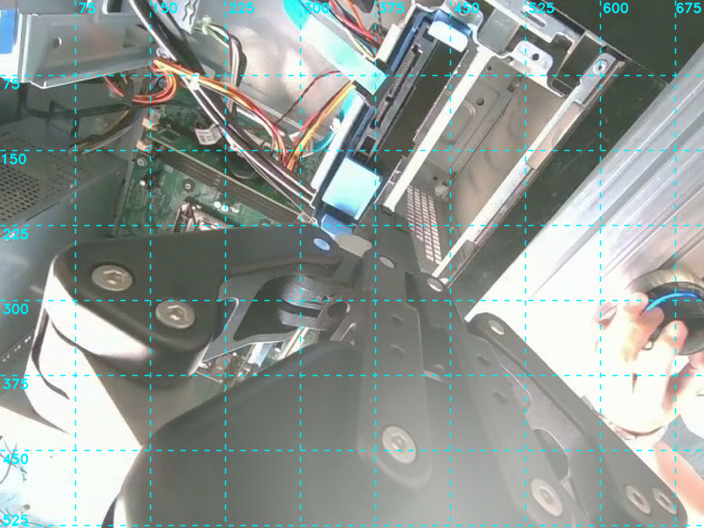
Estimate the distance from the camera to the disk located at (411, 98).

I'd say 8 inches.

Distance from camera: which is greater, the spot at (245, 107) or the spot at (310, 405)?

The spot at (245, 107) is further.

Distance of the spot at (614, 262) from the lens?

It's about 16 inches away.

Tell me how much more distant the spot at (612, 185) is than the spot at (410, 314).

The spot at (612, 185) is 10 inches farther back.

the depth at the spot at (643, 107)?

It's about 7 inches away.

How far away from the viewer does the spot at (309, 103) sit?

That's 14 inches.

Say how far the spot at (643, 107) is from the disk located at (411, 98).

They're about 4 inches apart.

